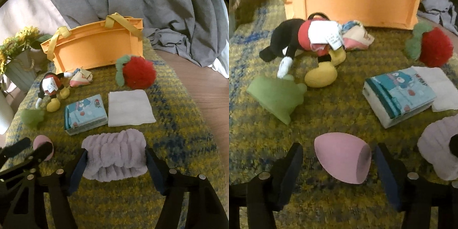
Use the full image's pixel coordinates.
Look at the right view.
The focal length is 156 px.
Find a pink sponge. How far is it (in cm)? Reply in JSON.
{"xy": [342, 160], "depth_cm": 10.9}
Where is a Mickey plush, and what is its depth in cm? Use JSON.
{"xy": [304, 40], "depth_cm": 15.9}
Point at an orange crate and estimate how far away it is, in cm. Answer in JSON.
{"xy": [355, 0], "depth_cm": 23.7}
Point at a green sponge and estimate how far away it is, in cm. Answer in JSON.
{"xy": [276, 96], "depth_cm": 12.6}
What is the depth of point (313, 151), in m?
0.138
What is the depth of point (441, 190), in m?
0.060
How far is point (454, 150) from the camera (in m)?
0.098
